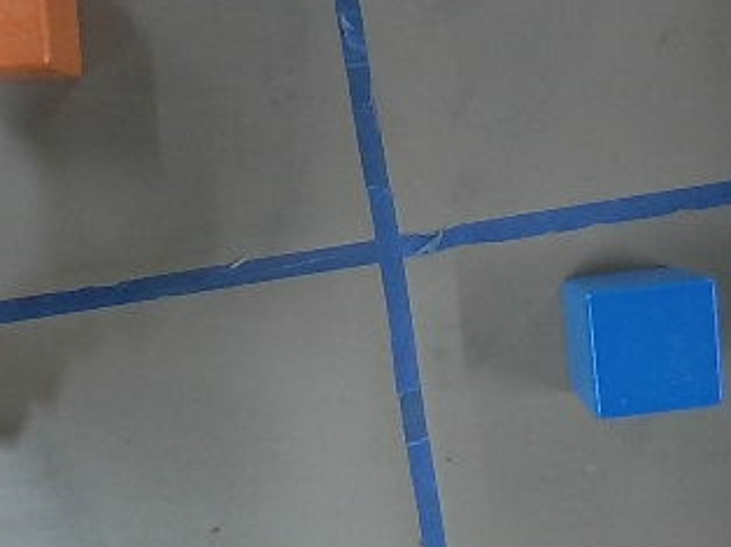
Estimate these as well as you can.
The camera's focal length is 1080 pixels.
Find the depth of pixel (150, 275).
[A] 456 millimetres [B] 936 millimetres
[A] 456 millimetres
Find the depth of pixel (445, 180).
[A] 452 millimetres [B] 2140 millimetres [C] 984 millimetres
[A] 452 millimetres
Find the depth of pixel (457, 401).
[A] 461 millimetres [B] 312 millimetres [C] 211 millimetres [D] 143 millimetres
[A] 461 millimetres
